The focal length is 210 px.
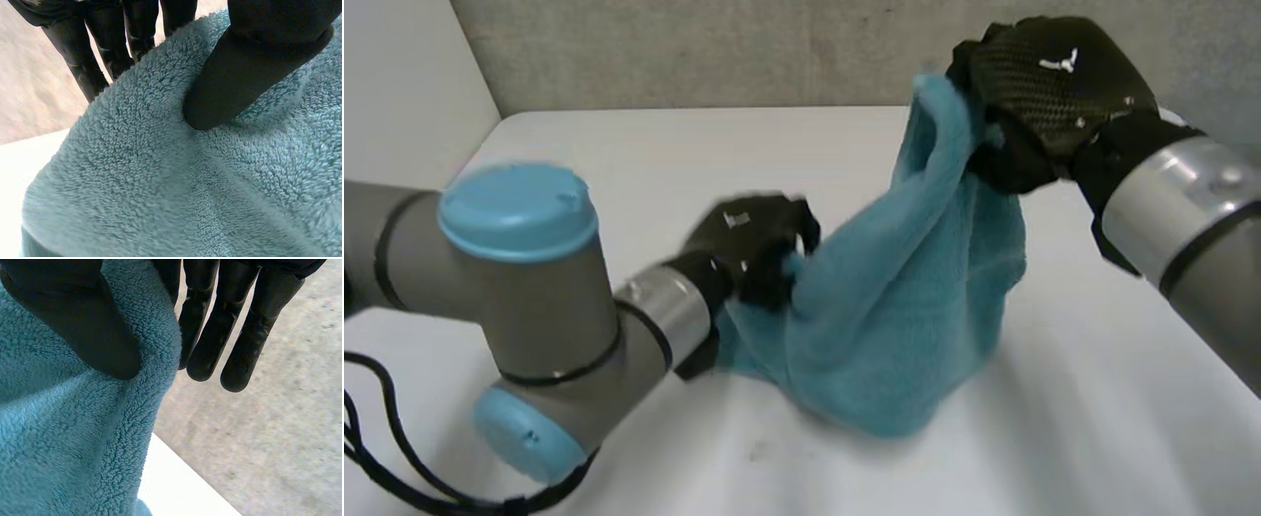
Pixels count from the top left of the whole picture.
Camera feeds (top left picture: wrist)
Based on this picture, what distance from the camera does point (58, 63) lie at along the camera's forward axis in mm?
570

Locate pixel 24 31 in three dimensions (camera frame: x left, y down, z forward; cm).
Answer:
(36.0, -24.1, 51.0)

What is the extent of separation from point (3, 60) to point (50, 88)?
0.11 m

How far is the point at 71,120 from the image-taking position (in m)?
0.62

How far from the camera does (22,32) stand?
1.664ft

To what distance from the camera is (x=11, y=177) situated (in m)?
0.39

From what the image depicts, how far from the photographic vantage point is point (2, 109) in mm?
510

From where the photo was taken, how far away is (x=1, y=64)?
1.617 feet

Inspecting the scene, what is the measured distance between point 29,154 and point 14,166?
0.174 ft

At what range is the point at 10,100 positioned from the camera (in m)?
0.52

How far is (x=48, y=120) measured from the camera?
0.58 m

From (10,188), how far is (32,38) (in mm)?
375

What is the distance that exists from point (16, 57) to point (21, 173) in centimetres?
29.5

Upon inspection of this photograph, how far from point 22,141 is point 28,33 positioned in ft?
0.89

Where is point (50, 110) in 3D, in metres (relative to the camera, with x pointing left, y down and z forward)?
(0.336, -0.055, 0.578)

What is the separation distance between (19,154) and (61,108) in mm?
171

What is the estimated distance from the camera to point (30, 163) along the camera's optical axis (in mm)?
438

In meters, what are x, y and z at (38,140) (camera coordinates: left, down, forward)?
(0.354, 0.027, 0.553)
